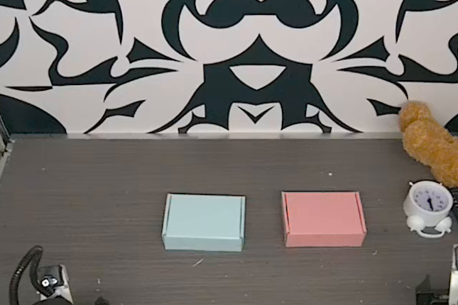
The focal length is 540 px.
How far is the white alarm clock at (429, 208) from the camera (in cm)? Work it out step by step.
True size ≈ 12.6 cm
Opposite edges: (429, 179), (429, 238)
Apparent size = 238 − 179 = 59 px
Depth = focal length × true size ÷ apparent size = 540 × 12.6 ÷ 59 = 115.3 cm
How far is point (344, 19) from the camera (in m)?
1.068
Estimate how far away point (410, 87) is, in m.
1.209
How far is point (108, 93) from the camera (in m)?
1.193
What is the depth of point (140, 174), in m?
1.200
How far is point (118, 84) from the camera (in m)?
1.173
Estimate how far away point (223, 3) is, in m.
1.020
